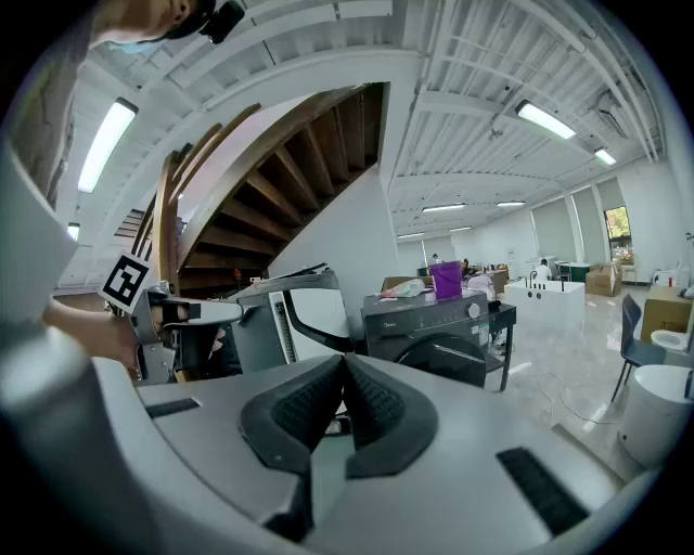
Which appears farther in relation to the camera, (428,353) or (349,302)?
(349,302)

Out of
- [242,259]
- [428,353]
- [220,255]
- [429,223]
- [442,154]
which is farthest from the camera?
[429,223]

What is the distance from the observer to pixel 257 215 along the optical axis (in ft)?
4.623

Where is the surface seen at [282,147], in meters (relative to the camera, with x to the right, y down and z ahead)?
(-0.477, -0.948, 0.985)

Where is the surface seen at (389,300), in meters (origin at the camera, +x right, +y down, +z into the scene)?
(0.244, 0.140, 0.918)

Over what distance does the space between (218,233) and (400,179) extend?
2827mm

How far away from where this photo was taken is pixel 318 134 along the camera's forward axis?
1.139m

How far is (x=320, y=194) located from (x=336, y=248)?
0.729m

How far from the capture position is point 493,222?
381.2 cm

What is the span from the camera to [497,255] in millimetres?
3672

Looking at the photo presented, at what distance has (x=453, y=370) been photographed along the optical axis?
58.0cm

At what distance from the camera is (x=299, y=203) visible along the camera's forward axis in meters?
1.761

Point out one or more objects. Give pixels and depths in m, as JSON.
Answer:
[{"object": "control strip", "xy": [434, 315], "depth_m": 0.646}]

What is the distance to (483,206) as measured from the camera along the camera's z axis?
3480 millimetres

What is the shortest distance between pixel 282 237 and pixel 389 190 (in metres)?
2.057

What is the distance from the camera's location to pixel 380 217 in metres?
2.077

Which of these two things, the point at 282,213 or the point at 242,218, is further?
the point at 282,213

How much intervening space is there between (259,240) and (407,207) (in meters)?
3.598
